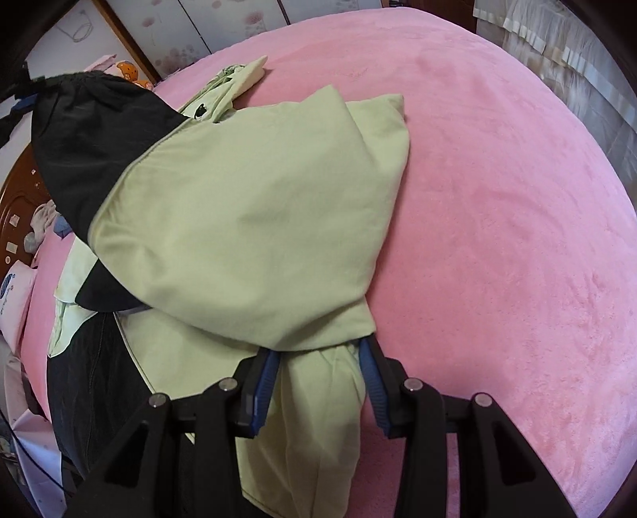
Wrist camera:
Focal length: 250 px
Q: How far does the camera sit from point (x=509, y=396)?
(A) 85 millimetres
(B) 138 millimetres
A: A
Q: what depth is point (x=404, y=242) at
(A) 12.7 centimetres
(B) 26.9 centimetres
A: A
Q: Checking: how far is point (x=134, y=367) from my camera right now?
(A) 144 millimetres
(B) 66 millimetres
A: A
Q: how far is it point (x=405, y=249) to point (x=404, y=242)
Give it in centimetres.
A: 0.4 centimetres
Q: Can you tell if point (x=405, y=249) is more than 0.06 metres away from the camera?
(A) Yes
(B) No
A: A
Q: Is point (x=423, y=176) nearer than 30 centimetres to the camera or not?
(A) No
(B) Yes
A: B
